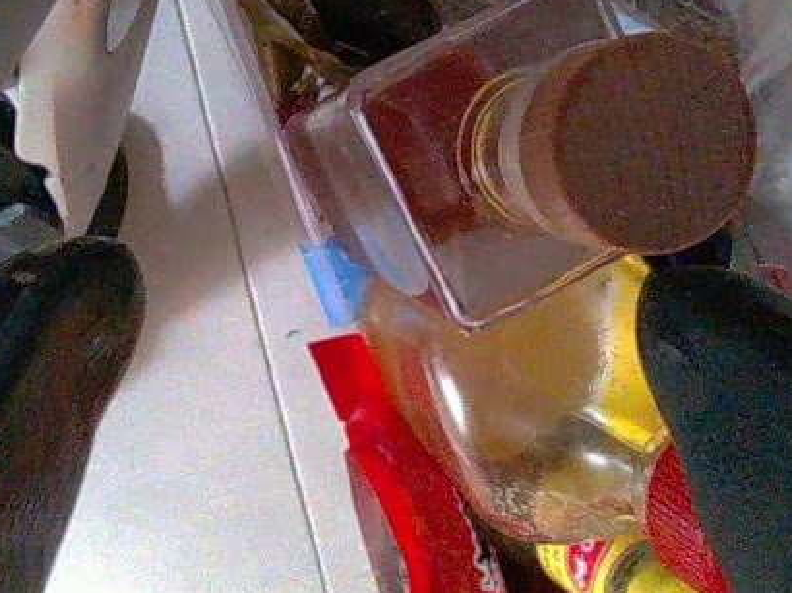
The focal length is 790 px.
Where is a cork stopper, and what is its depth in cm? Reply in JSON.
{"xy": [639, 123], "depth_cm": 9.8}
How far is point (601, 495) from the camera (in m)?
0.17
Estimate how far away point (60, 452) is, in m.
0.08
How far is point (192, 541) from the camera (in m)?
0.62
